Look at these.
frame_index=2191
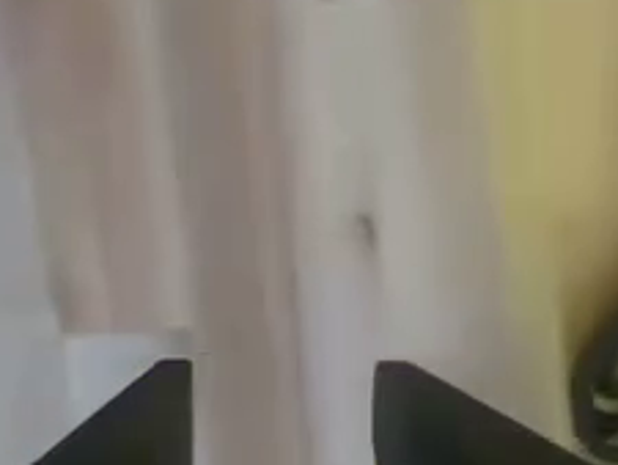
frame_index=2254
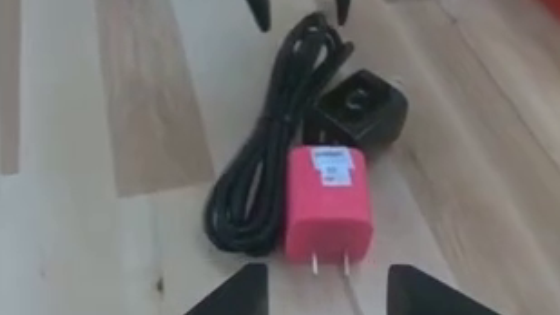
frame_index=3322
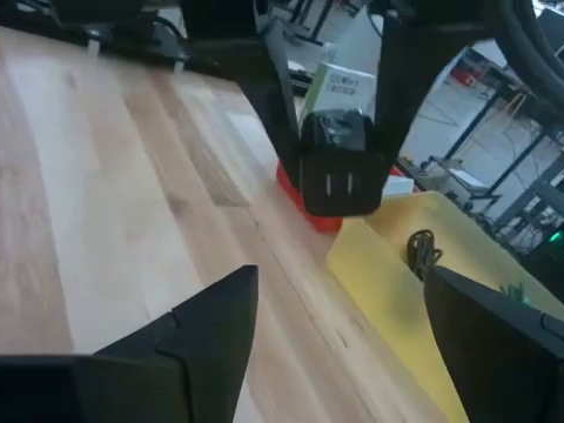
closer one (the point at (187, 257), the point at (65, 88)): The point at (187, 257)
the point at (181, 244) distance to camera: 31 cm
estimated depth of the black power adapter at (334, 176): 15 cm
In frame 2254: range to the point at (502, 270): 25 cm
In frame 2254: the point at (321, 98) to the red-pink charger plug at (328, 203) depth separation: 4 cm
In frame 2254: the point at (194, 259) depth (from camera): 25 cm
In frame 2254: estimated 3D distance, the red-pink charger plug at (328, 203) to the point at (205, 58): 14 cm
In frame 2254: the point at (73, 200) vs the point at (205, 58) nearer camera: The point at (73, 200)
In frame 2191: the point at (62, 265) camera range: 28 cm
